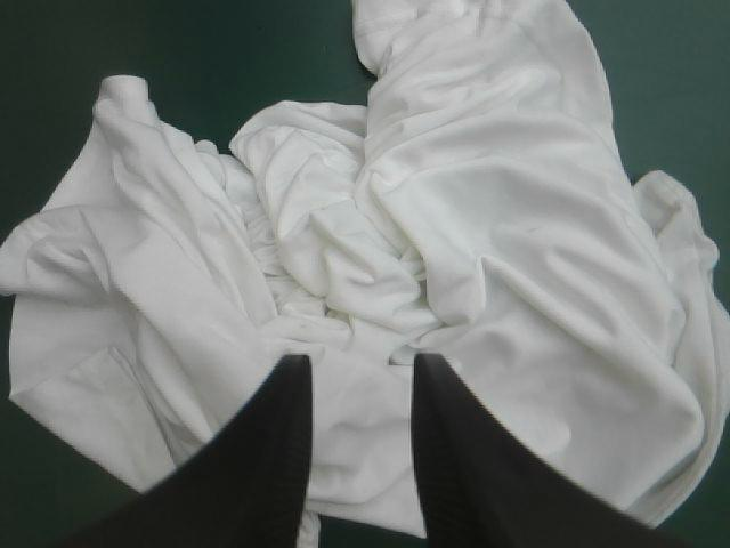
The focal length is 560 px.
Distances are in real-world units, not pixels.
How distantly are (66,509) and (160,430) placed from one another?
7.5 cm

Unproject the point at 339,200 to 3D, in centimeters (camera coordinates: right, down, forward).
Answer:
(-1.0, -2.2, 26.6)

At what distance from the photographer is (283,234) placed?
0.259m

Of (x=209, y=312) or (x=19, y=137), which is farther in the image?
(x=19, y=137)

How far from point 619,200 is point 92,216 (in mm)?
264

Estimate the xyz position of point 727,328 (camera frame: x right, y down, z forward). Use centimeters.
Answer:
(18.2, 4.1, 28.4)

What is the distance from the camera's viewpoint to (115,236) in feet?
0.870

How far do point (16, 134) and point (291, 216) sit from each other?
18.4 cm

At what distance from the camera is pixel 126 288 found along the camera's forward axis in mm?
242

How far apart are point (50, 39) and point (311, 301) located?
22.0 centimetres

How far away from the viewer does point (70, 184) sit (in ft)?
1.035

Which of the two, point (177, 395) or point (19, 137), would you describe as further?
point (19, 137)

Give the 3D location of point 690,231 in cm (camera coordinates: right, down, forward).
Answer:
(16.5, -0.7, 28.4)

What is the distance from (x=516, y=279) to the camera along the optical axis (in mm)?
267

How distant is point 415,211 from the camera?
26.4 centimetres

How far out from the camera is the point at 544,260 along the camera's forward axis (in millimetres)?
272

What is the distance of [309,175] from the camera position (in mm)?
271

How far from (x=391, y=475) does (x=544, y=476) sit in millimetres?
209

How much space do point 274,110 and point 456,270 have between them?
0.134m

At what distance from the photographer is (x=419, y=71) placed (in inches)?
11.14
